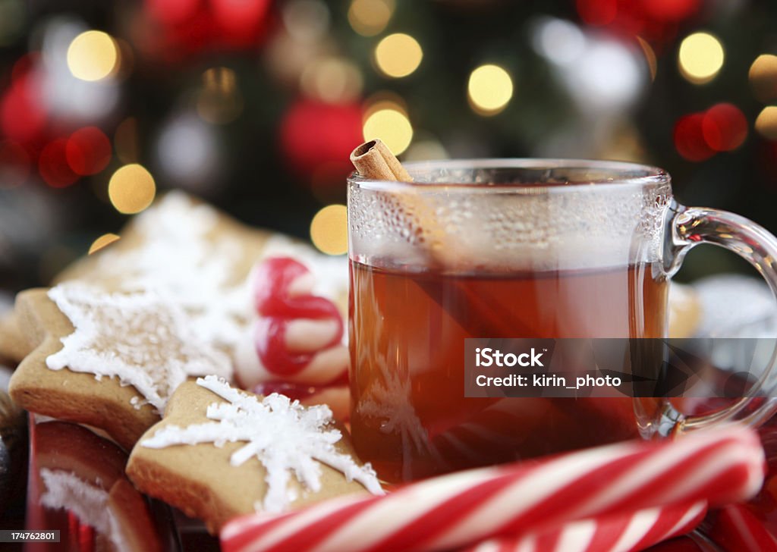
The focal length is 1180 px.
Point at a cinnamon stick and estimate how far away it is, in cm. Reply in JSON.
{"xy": [439, 254], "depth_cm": 27.7}
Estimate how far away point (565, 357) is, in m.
0.277
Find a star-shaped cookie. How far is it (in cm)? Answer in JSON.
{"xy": [107, 358], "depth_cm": 31.4}
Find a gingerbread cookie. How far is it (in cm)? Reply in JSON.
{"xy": [243, 453], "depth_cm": 26.9}
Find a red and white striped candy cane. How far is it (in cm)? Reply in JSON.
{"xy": [296, 337], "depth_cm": 33.0}
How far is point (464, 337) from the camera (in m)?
0.278
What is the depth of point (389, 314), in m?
0.286
